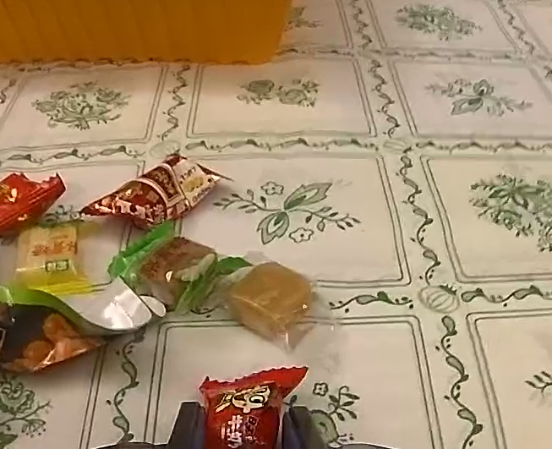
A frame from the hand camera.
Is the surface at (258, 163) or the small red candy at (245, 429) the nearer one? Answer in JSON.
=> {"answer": "small red candy at (245, 429)"}
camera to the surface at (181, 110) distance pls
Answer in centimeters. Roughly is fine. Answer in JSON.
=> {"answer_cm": 29}
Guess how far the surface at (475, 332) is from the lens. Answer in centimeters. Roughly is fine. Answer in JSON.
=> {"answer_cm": 20}
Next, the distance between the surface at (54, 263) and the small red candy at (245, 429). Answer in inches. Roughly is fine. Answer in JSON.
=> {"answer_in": 4}
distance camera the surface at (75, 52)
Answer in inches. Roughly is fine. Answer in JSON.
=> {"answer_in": 13}
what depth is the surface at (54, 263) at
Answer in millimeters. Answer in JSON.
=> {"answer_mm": 208}
